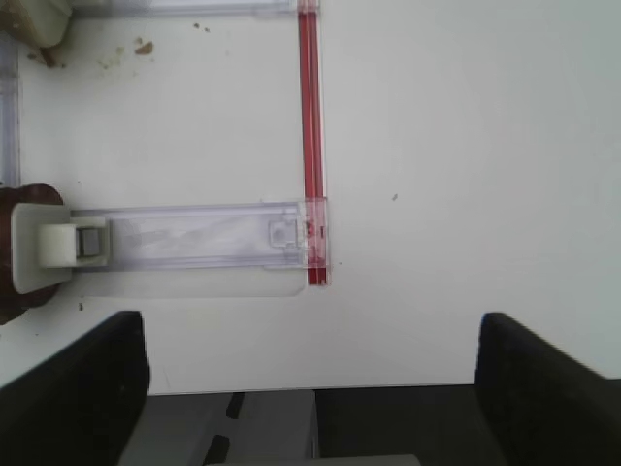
1. please estimate depth for point x=395, y=216
approx. 0.259 meters
2. Find the distance between point x=545, y=230 and the camera.
approx. 0.259 meters
3. Checking: how far is point x=580, y=38 from my camera right now?
approx. 0.260 meters
4. What depth would a depth sensor at the camera report for point x=469, y=120?
approx. 0.260 meters
5. From the camera, how far is point x=94, y=138?
approx. 0.258 meters
6. Say the depth of point x=291, y=146.
approx. 0.258 meters
